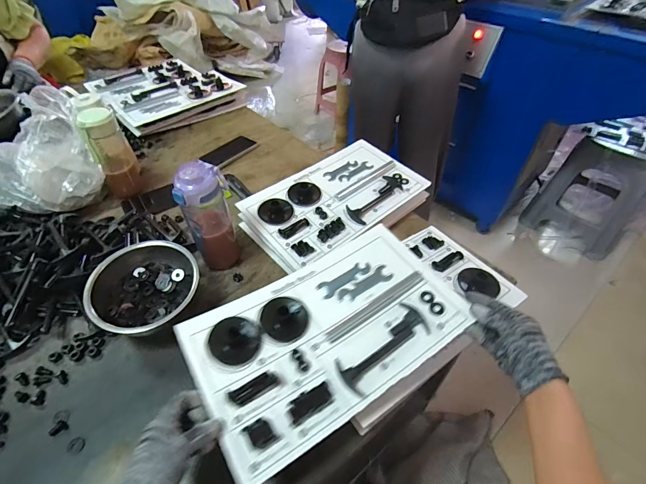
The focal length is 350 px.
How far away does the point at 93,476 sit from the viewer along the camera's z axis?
1.485 feet

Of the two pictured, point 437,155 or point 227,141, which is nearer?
point 227,141

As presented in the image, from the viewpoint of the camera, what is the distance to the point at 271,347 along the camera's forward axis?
0.482 meters

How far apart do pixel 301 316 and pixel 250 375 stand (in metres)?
0.107

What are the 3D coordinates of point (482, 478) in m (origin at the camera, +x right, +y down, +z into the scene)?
(0.443, 0.655, 0.959)

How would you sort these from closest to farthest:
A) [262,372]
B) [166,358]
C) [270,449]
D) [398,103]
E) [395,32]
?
1. [270,449]
2. [262,372]
3. [166,358]
4. [395,32]
5. [398,103]

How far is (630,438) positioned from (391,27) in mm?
1560

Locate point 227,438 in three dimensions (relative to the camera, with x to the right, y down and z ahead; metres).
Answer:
(-0.111, 0.228, 0.402)

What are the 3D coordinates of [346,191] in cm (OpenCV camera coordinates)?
(5.2, -11.1, 75.6)

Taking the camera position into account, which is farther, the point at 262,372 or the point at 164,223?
the point at 164,223

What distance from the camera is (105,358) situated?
1.842 feet

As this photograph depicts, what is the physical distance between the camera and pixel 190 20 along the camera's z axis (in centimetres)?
238.6

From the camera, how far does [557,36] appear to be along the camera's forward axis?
45.71 inches

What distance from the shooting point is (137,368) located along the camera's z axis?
55.3 centimetres

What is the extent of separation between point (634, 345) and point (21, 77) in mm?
2536

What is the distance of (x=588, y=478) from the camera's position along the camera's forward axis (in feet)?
1.130

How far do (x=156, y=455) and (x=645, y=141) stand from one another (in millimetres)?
1974

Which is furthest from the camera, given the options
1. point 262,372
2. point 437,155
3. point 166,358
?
point 437,155

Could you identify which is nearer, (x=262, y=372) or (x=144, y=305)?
(x=262, y=372)

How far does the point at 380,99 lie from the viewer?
1.099 metres

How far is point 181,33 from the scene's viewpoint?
2364mm

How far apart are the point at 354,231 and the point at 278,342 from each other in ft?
0.933

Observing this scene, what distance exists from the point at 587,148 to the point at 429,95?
37.60 inches
